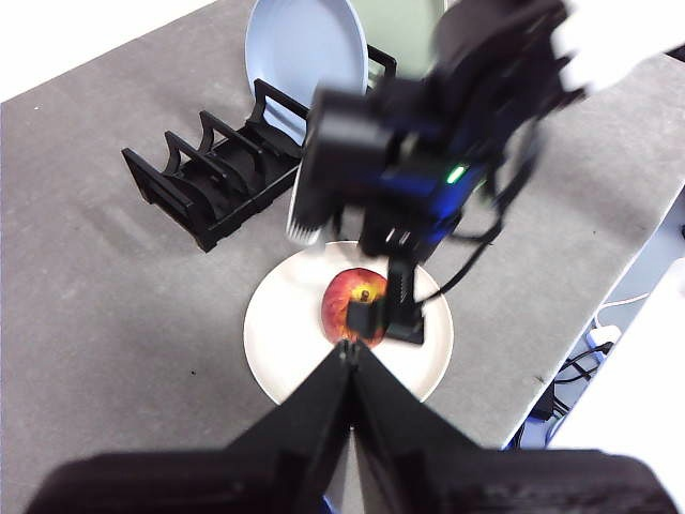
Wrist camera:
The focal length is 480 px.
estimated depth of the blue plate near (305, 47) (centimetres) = 60.2
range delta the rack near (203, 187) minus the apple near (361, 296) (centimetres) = 11.3
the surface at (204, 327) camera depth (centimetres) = 49.9
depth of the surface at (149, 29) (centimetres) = 81.4
